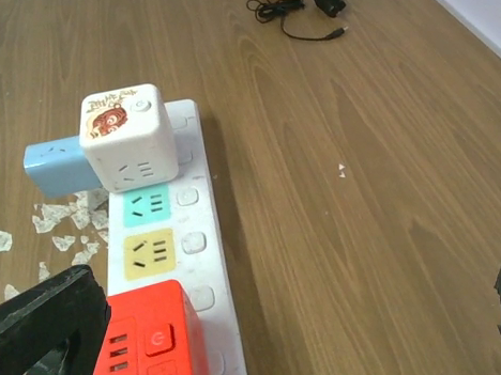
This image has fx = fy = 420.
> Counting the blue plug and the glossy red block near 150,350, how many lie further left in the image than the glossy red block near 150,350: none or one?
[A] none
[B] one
B
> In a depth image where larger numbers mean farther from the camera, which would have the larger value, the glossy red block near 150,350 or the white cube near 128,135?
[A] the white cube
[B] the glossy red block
A
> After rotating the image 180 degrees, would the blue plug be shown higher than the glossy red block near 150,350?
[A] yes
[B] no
B
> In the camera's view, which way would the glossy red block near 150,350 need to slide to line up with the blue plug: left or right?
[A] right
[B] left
B
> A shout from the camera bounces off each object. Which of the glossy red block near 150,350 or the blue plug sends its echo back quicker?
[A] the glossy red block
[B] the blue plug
A
